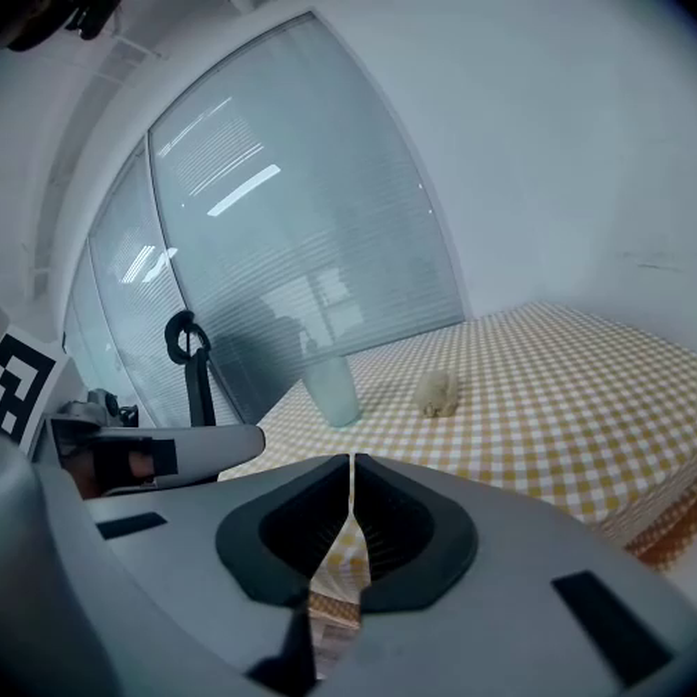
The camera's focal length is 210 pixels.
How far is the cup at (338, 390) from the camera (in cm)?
31.7
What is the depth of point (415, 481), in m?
0.073
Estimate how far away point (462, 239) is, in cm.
52.6
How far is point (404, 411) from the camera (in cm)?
30.2
